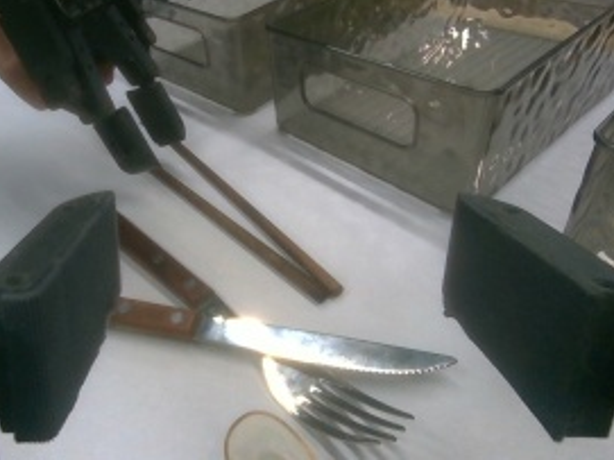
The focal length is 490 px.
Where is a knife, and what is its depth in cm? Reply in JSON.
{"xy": [202, 322], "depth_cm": 22.3}
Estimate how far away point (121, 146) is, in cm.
28.6
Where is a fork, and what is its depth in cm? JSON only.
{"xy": [331, 409], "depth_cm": 19.2}
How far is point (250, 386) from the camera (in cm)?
20.6
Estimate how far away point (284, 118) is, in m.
0.345
